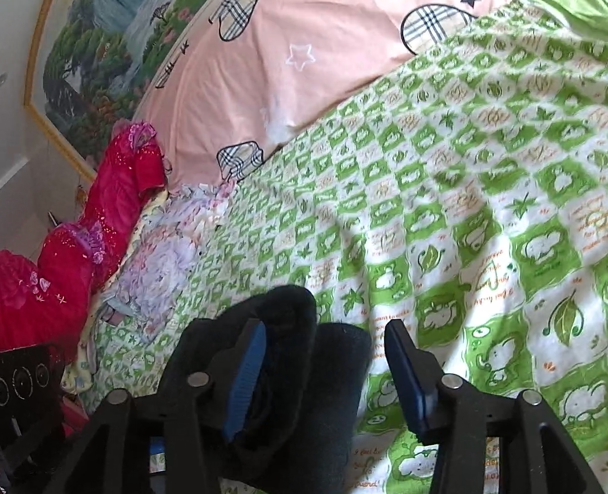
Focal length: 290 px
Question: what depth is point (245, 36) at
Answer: 47.5 cm

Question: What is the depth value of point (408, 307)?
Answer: 19.0 cm

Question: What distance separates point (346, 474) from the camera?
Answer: 13.3 cm

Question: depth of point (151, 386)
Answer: 42.7 cm

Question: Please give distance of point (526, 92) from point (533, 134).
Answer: 8.2 cm

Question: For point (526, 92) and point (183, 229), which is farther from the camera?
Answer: point (183, 229)

